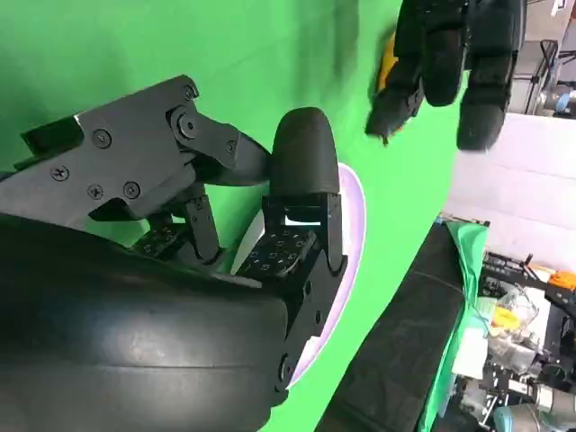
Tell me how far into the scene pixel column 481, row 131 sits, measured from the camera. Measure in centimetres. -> Somewhere near 20.3 centimetres.
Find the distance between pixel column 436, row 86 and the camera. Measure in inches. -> Roughly 7.9 inches from the viewpoint.
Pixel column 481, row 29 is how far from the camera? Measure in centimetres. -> 20.9 centimetres, roughly.
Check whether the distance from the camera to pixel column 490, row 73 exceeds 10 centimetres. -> yes
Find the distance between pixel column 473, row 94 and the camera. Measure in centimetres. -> Its depth is about 21.7 centimetres.
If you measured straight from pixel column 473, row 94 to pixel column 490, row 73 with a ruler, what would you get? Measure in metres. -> About 0.017 metres, straight-line.
